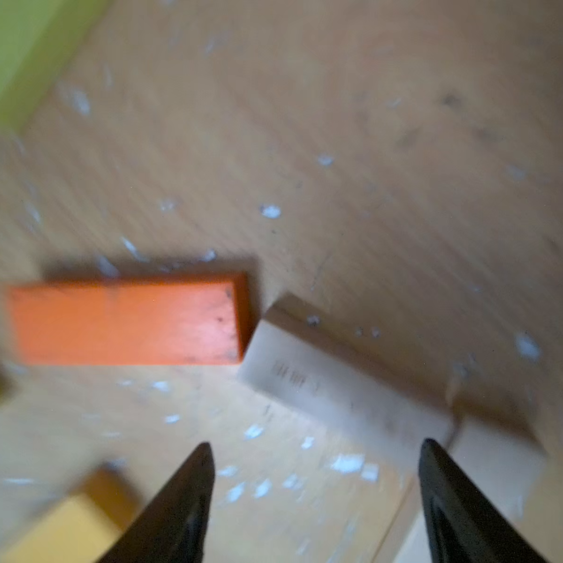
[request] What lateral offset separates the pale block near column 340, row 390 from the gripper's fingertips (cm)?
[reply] right by 1.1 cm
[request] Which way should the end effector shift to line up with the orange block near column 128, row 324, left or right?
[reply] left
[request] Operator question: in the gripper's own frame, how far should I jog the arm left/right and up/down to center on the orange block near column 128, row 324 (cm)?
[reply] left by 6.0 cm; up by 2.8 cm
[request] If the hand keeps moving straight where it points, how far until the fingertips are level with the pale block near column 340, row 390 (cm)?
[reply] ~1.8 cm
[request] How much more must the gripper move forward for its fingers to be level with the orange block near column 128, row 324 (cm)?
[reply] ~2.5 cm
